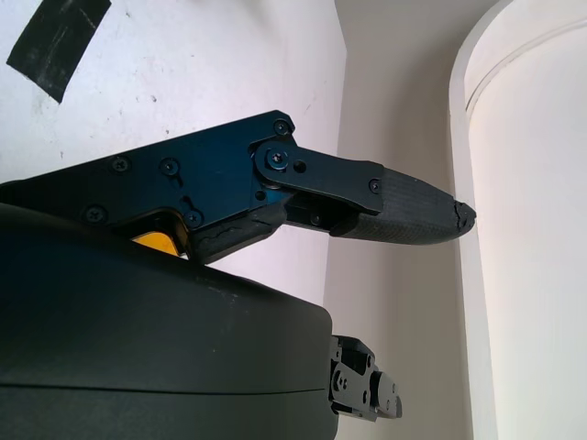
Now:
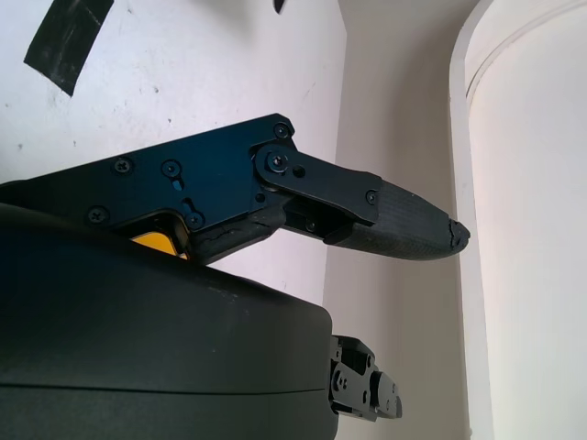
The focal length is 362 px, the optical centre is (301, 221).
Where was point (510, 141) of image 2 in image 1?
[510, 158]
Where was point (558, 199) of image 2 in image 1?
[559, 217]
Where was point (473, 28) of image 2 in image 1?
[472, 46]
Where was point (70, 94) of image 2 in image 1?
[58, 101]
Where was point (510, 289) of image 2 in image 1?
[513, 308]
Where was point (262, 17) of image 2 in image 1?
[265, 29]
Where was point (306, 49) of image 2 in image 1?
[308, 62]
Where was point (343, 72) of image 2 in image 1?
[343, 87]
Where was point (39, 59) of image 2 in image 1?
[25, 61]
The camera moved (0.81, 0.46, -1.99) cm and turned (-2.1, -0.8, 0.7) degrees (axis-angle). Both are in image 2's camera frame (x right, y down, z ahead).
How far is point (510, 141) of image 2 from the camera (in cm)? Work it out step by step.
In image 1: (510, 158)
Lens distortion: small
Corrected for the turn = (510, 158) rotated by (2.1, 0.8, -0.7) degrees = (517, 141)
Shift in x = 517 - 510 = 7 px, too small to triangulate
Estimated depth: about 98.9 cm
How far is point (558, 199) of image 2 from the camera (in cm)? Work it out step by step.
In image 1: (559, 217)
Lens distortion: small
Corrected for the turn = (559, 217) rotated by (2.1, 0.8, -0.7) degrees = (567, 200)
Shift in x = 567 - 558 = 9 px, too small to triangulate
Estimated depth: about 86.8 cm
